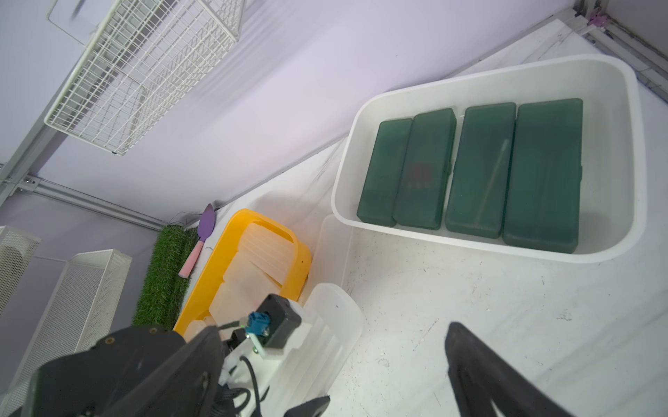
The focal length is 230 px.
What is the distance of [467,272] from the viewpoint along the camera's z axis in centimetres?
32.8

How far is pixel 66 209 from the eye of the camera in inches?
25.91

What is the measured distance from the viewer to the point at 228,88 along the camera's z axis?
18.52 inches

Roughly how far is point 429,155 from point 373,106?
5.79 inches

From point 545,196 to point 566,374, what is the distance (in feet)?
0.598

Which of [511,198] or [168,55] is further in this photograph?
[168,55]

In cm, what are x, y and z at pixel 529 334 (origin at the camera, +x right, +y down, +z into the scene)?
(23.4, 14.2, 27.3)

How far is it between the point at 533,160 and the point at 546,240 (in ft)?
0.334

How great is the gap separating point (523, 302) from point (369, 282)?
0.669ft

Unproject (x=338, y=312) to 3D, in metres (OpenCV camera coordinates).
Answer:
(0.010, 0.123, 0.285)

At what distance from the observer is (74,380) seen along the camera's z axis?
5.15 inches

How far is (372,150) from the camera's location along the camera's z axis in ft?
1.574

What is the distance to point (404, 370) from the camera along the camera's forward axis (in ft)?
1.059

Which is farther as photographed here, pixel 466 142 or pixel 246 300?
pixel 246 300

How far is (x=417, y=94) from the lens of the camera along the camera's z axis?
412 mm

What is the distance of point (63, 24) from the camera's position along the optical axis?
0.350 m

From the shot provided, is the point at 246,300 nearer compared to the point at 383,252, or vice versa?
the point at 383,252
